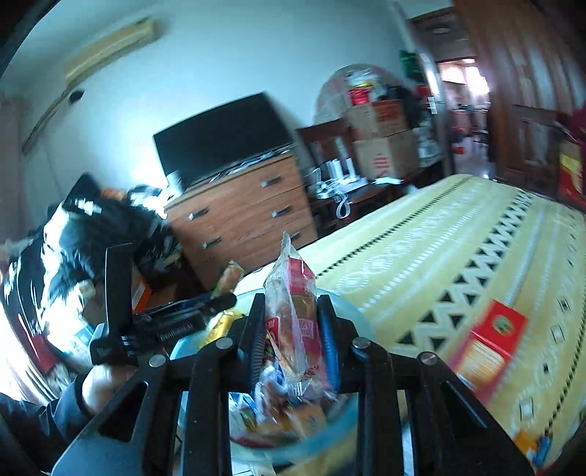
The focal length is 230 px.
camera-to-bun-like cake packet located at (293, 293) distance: 0.12 meters
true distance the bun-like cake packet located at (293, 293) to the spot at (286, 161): 1.17 meters
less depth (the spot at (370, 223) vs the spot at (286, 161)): The spot at (370, 223)
